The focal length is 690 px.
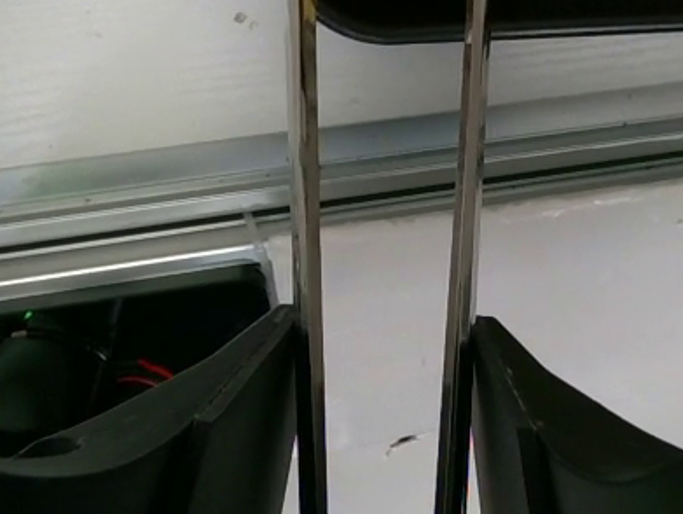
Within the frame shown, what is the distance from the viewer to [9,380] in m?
0.264

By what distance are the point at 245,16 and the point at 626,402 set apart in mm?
295

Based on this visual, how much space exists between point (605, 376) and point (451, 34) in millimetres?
223

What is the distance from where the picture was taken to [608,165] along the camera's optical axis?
0.966 feet

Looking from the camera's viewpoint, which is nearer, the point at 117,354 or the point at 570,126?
the point at 570,126

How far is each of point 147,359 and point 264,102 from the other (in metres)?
0.132

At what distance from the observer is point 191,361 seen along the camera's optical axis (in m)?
0.319

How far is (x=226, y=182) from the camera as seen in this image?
28.6 cm

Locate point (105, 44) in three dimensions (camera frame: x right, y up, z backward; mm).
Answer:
(-81, 73, -243)

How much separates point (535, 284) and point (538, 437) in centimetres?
25.3

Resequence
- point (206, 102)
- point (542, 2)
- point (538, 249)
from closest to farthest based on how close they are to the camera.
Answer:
point (542, 2)
point (206, 102)
point (538, 249)

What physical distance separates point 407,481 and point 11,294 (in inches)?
9.30

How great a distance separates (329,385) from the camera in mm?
348

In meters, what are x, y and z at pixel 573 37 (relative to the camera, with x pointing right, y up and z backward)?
(0.090, 0.085, -0.256)

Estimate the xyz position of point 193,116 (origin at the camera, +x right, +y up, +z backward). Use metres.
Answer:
(-0.055, 0.053, -0.262)

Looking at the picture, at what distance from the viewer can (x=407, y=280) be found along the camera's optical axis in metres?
0.312

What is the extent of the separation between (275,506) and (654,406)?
1.088 ft

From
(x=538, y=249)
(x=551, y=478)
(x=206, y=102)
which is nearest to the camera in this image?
(x=551, y=478)

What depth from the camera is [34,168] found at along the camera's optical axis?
0.276 meters

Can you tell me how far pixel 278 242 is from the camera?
29.5 cm

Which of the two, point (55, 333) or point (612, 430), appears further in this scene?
point (55, 333)

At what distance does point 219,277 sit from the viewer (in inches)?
11.85

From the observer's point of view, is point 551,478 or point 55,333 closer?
point 551,478
